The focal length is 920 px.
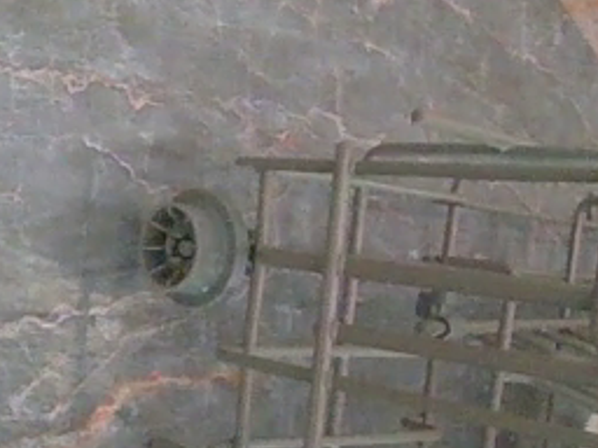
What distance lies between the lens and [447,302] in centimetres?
41.3

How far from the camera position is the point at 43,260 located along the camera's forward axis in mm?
263

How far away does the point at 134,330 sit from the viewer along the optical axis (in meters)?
0.289

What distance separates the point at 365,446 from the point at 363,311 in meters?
0.058

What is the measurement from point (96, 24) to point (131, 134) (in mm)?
34

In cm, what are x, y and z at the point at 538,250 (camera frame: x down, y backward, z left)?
(1.5, -49.0, -12.7)

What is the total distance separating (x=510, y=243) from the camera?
0.467m

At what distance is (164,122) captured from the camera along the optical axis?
11.59 inches

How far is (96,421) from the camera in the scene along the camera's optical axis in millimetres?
279

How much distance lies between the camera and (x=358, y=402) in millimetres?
376

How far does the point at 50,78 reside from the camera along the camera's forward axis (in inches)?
10.33

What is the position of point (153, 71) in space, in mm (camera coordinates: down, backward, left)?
(-48, -290, 46)

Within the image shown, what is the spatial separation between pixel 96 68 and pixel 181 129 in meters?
0.037

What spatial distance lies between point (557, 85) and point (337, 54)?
0.184 m

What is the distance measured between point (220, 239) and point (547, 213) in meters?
0.277

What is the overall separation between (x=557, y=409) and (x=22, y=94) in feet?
1.215

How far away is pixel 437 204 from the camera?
16.30 inches

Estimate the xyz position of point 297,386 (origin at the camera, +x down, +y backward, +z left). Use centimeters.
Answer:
(6.2, -34.9, 0.1)
